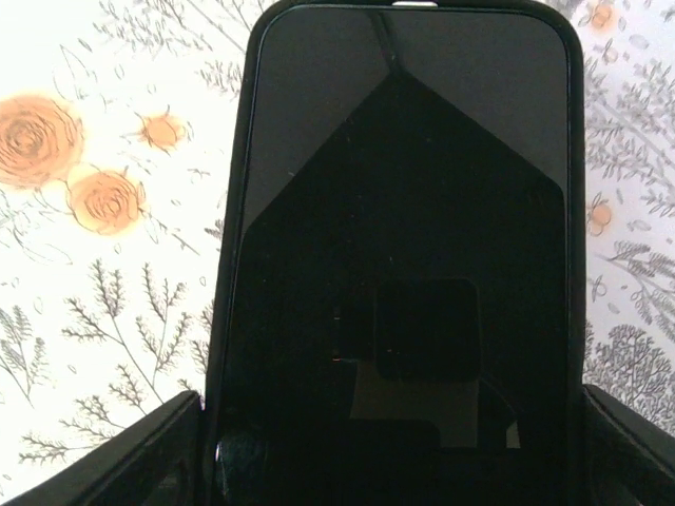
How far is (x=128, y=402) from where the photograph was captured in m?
0.19

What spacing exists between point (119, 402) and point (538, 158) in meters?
0.18

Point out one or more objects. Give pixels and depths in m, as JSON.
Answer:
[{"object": "black phone case", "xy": [398, 211], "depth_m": 0.089}]

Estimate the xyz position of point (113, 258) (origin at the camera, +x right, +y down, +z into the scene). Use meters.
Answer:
(-0.092, 0.002, 0.197)

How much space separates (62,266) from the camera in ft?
0.64

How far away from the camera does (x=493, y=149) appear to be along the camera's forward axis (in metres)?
0.09

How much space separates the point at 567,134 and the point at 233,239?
70 mm

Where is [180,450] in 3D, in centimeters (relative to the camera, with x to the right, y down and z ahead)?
(-2.8, 3.6, 8.5)

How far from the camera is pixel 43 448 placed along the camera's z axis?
187mm

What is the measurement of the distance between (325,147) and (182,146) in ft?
0.43

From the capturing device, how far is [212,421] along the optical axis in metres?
0.09

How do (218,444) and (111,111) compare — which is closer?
(218,444)

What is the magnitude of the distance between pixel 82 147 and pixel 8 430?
0.12 meters

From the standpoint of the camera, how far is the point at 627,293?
20.3cm

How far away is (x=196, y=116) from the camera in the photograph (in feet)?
0.68

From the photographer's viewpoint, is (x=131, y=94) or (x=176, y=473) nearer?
(x=176, y=473)

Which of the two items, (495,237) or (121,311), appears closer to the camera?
(495,237)

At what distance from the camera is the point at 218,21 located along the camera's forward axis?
0.21 m
